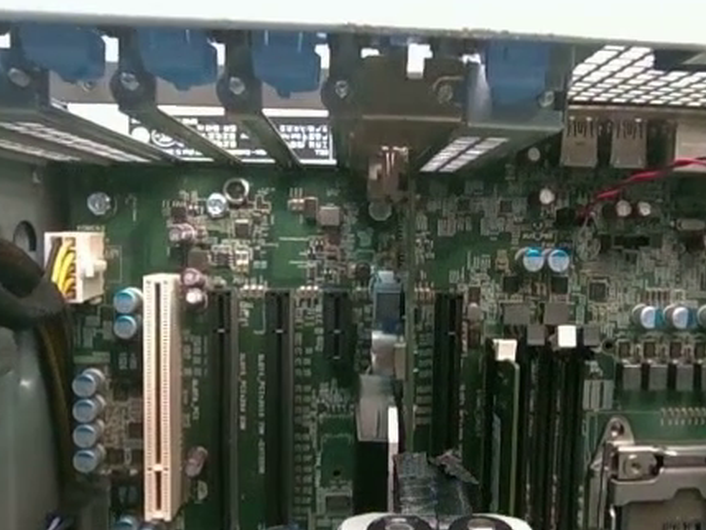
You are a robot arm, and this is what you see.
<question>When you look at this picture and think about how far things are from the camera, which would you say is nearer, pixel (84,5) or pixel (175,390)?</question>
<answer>pixel (84,5)</answer>
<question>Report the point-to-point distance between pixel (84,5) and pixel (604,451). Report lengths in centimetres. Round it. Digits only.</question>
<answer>22</answer>
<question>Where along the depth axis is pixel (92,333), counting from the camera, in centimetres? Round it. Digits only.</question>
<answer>24</answer>
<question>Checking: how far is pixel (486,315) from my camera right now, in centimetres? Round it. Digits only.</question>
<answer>24</answer>
